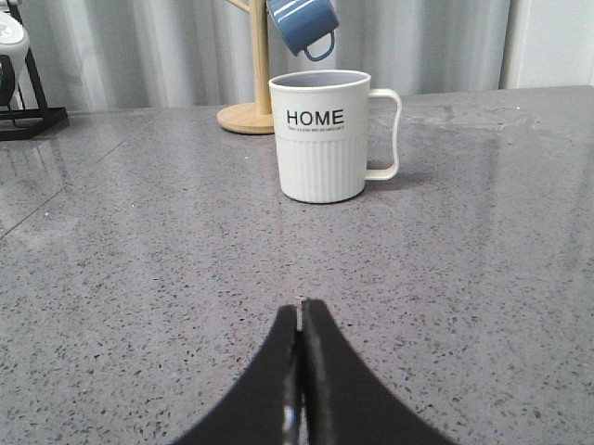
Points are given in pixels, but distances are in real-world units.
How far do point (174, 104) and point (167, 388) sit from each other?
648 mm

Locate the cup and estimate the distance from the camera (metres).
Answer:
[320, 139], 0.361 metres

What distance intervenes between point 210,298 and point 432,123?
422 mm

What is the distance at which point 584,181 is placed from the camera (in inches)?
15.86

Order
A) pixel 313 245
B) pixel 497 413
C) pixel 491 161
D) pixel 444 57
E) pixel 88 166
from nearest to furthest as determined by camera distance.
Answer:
pixel 497 413
pixel 313 245
pixel 491 161
pixel 88 166
pixel 444 57

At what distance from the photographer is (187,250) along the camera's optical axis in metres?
0.329

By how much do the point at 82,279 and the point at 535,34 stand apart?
0.735 meters

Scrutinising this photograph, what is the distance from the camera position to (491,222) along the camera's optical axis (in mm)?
344

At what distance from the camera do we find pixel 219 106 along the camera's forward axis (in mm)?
750

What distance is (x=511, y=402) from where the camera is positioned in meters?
0.199

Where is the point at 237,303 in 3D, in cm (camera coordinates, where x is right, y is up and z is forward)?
(-3.4, -5.4, 27.0)

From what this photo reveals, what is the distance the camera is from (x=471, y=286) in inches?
10.81

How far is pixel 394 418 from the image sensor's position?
0.217ft

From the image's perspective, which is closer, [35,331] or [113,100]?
[35,331]

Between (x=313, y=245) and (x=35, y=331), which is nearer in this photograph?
(x=35, y=331)

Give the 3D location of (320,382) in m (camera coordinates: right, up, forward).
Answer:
(0.005, -0.029, 0.078)

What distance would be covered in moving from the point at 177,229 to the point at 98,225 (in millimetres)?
67

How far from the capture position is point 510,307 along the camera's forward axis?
0.255m
